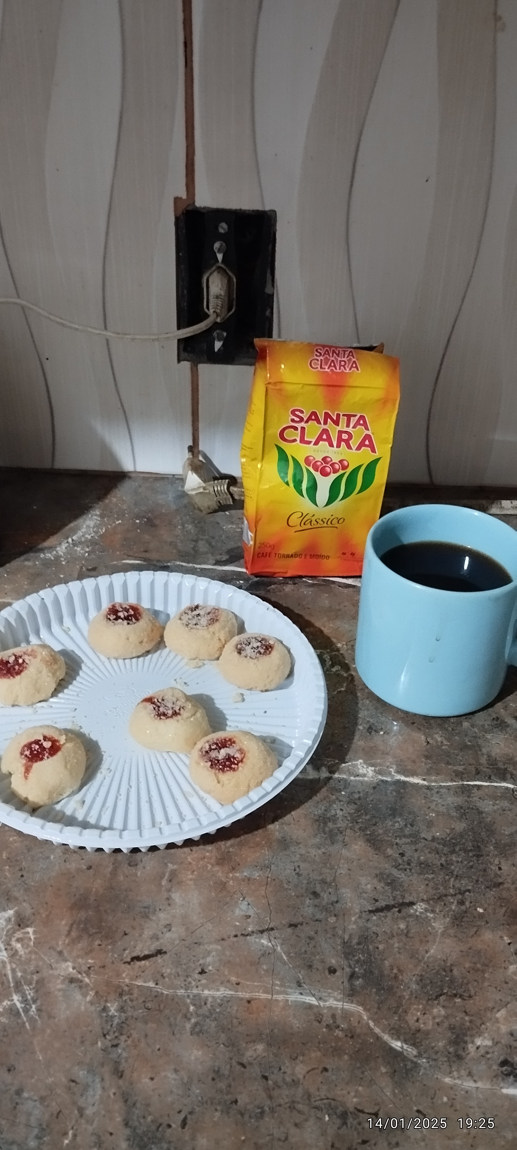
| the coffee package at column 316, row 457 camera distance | 67.0 centimeters |
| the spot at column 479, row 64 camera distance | 64.4 centimeters |
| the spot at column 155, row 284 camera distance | 73.3 centimeters |
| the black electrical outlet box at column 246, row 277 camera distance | 72.6 centimeters |
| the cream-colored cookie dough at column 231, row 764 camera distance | 55.6 centimeters |
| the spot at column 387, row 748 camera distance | 60.2 centimeters |
